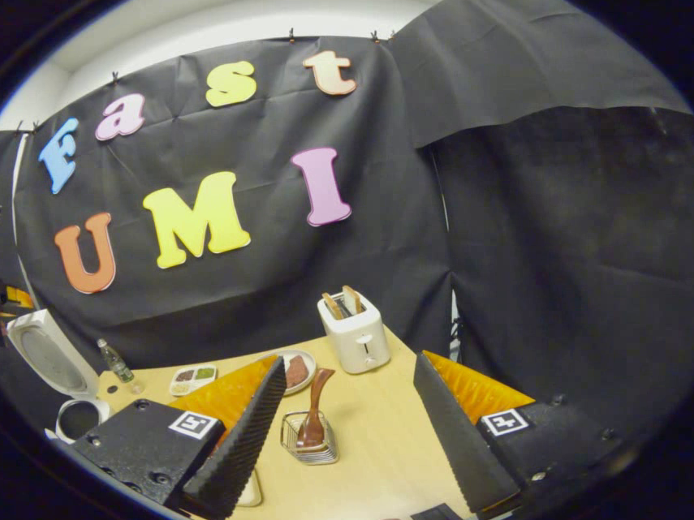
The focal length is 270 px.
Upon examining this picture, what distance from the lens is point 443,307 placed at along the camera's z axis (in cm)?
108.0

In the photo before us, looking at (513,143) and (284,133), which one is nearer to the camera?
(513,143)

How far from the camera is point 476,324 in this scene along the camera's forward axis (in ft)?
3.092

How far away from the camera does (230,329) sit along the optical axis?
2.763 feet

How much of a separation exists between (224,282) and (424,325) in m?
0.830

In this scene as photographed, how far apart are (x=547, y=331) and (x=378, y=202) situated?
0.779m

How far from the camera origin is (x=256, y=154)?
814 mm

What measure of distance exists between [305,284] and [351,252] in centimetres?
21.0

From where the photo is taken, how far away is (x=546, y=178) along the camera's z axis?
488 millimetres

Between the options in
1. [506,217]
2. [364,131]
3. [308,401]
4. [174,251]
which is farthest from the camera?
[364,131]

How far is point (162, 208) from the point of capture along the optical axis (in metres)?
0.731

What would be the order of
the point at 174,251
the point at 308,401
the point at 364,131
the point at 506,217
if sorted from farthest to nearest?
1. the point at 364,131
2. the point at 174,251
3. the point at 506,217
4. the point at 308,401

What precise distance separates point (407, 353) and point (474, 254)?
49.8 centimetres

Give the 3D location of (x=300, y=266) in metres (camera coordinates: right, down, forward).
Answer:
(-0.160, 0.026, 0.897)

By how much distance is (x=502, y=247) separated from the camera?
730 millimetres

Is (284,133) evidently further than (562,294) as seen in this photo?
Yes

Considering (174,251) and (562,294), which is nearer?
(562,294)

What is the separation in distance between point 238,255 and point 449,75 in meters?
1.021

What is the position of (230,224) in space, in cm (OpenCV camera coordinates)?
(-39.4, -13.7, 82.2)

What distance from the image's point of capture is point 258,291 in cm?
86.1

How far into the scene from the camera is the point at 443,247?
1005 mm

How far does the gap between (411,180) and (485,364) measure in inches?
36.31

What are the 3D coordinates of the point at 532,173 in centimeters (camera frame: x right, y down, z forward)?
(49.3, -25.8, 52.6)
